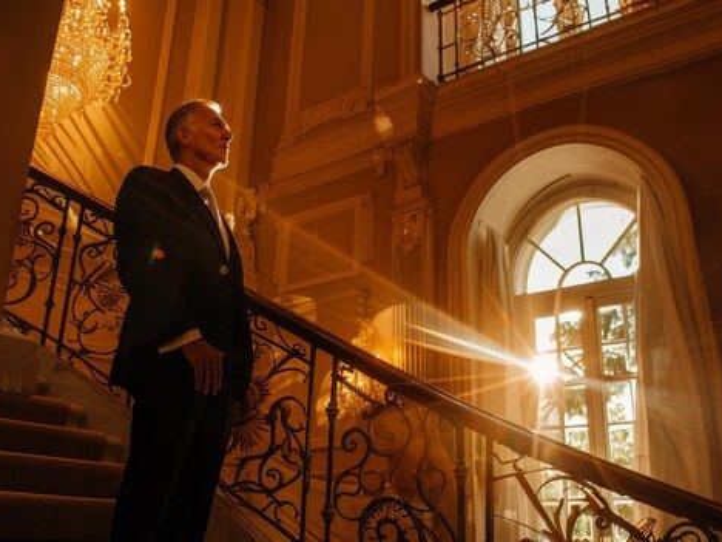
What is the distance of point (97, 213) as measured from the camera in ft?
11.4

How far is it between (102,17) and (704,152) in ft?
13.4

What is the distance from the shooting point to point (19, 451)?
2.75 metres

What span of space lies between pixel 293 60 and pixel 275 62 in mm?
378

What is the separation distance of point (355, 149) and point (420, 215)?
1.00m

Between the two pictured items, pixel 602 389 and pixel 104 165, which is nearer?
pixel 602 389

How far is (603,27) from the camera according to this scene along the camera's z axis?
17.4 ft

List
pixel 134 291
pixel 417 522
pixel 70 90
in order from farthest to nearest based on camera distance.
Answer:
1. pixel 70 90
2. pixel 417 522
3. pixel 134 291

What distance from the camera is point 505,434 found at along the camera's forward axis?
2196 mm

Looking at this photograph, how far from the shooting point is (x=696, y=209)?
465cm

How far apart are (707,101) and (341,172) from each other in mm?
3005

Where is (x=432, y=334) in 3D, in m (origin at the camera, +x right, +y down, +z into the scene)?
(0.53, 0.47, 5.48)

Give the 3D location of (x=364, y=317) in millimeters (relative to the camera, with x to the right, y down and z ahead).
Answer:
(32, 364, 5875)

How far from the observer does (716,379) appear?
4.19 metres

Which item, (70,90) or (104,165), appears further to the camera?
(104,165)

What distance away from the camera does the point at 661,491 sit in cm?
189

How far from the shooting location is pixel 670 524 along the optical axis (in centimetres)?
408

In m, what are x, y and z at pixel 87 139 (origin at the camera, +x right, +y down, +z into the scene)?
(-2.30, -1.10, 6.38)

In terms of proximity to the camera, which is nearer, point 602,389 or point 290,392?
point 602,389

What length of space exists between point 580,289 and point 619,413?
0.97 meters

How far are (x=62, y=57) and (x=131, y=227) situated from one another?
3.53 m

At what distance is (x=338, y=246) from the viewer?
6.34 meters

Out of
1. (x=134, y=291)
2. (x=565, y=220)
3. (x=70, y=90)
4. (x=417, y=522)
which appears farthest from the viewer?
(x=565, y=220)
